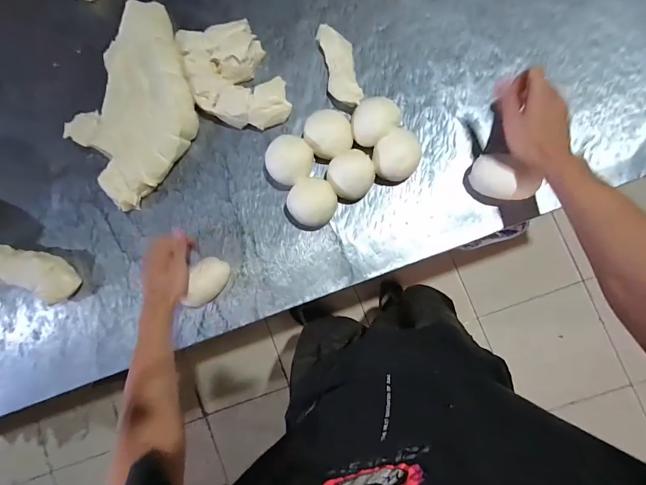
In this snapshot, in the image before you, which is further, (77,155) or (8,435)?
(8,435)

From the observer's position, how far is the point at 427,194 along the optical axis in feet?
1.823

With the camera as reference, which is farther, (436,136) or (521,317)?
(521,317)

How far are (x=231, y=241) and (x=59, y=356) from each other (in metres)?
0.409

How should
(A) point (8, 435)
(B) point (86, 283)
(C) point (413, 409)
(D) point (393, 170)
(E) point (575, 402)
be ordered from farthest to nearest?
(A) point (8, 435)
(E) point (575, 402)
(B) point (86, 283)
(D) point (393, 170)
(C) point (413, 409)

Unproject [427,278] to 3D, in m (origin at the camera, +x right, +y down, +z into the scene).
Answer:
(0.429, 0.150, 1.403)

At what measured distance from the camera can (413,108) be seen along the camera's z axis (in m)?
0.561

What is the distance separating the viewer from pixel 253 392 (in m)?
1.506

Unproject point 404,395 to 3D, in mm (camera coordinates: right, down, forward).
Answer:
(85, 158, 353)

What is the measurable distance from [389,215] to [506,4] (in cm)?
38.2

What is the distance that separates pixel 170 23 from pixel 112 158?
0.892 ft

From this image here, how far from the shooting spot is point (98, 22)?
26.22 inches

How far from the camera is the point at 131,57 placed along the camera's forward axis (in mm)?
599

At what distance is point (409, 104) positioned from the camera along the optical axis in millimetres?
564

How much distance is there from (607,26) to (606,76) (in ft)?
0.270

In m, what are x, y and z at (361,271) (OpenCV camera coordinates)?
(0.064, 0.048, 0.557)

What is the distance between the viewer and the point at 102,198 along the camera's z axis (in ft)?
2.111

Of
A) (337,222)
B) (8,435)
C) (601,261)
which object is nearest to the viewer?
(601,261)

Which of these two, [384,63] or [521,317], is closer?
[384,63]

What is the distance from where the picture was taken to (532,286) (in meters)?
1.224

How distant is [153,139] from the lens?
0.589m

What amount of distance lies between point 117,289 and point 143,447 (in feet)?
1.086

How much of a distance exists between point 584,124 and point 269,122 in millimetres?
495
